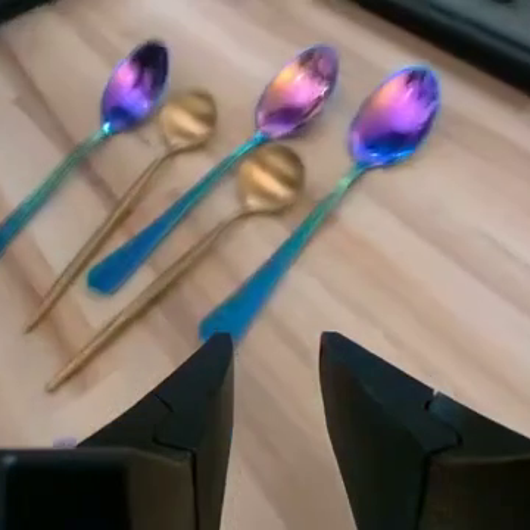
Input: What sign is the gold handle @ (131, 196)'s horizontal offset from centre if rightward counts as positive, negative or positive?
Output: negative
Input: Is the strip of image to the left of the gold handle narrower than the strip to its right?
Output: yes
